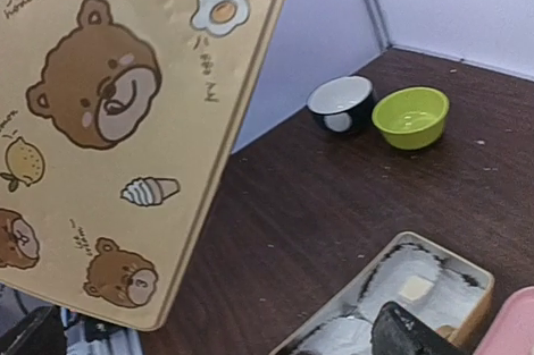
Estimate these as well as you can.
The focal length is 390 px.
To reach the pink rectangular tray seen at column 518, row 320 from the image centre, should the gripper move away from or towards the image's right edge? towards
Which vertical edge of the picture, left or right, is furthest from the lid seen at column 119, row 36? right
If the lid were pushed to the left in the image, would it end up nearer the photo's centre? no
